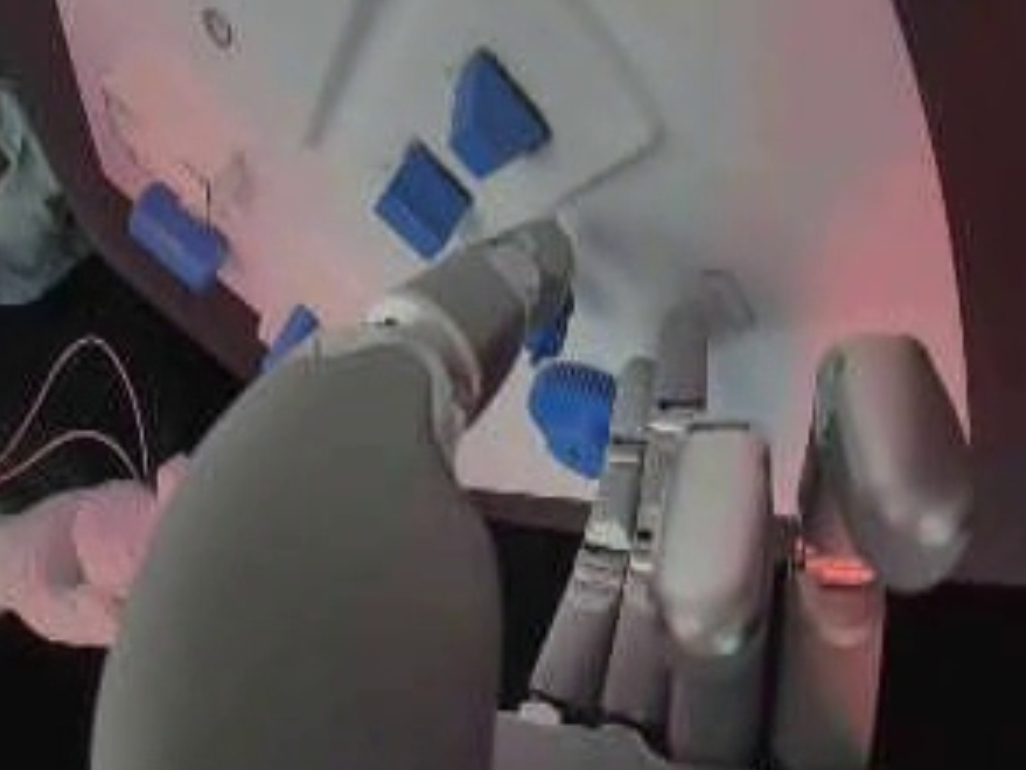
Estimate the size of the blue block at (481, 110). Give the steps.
Physical size ≈ 1.8 cm
Endpoints: (458, 80), (515, 155)
Size in the image = √((515 - 458)² + (155 - 80)²) = 94 px
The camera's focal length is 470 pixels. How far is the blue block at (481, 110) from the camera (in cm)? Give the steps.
Depth = focal length · physical size / size in the image = 470 · 1.8 / 94 = 9.0 cm
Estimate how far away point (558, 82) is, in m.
0.090
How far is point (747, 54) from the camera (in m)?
0.072
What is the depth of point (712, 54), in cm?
7.5
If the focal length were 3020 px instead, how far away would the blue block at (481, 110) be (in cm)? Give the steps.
Depth = focal length · physical size / size in the image = 3020 · 1.8 / 94 = 57.8 cm
